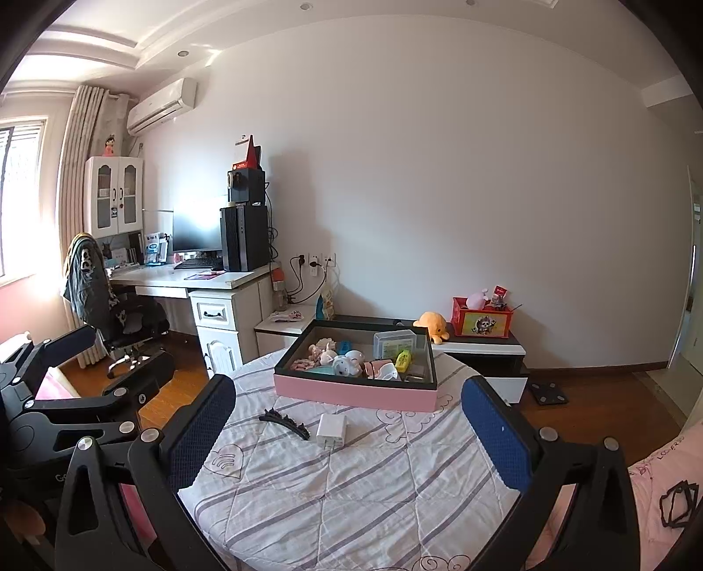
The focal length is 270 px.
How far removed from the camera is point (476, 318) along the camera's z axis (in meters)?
1.37

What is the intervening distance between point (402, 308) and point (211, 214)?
1.39 m

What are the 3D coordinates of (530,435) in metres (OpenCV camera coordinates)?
(0.060, 0.044, 0.065)

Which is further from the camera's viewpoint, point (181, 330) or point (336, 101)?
point (181, 330)

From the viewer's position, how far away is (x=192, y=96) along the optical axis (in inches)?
58.01

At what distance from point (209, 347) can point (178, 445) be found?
152.0cm

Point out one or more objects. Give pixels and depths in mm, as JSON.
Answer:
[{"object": "pink box", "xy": [355, 395], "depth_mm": 438}]

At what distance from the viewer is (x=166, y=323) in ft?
5.52

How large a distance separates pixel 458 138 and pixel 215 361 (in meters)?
1.94

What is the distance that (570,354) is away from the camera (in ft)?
4.84

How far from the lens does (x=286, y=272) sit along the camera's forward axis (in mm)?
1725

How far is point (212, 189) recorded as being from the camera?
1691mm

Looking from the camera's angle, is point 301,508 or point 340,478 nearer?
point 301,508

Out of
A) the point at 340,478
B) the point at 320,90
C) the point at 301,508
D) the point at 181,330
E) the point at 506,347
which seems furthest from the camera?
the point at 181,330

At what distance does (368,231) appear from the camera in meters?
1.57

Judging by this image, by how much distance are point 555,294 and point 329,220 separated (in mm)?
1566

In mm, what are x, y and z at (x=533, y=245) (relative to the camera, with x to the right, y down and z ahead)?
(1160, -342, 1369)

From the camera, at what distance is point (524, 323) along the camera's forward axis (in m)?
1.51
